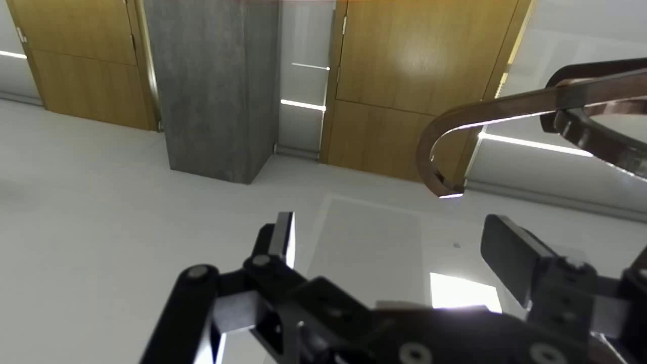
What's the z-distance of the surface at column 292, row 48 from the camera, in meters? Roughly 2.326 meters.
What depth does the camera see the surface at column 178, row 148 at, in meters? Roughly 2.309 meters.
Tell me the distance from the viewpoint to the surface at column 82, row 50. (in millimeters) Roughly 2588 millimeters.
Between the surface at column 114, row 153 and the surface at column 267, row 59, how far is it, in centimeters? Roughly 132.0 centimeters.
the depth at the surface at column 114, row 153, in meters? Roughly 2.499 meters.
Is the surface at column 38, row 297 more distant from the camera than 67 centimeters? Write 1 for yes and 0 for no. 1
